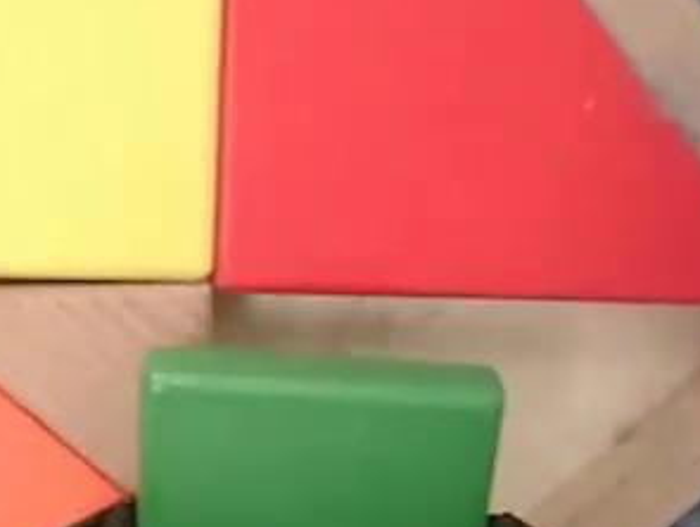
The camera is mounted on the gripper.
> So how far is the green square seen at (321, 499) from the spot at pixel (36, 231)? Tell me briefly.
41 mm
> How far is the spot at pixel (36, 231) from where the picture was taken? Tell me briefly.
112 mm.
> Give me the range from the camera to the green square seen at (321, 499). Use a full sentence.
The camera is 108 mm from the green square seen at (321, 499).
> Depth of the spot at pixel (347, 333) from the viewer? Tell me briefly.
Maybe 132 mm.
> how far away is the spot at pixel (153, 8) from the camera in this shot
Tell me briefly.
It's roughly 110 mm from the lens.
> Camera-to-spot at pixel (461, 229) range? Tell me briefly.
The spot at pixel (461, 229) sits about 122 mm away.
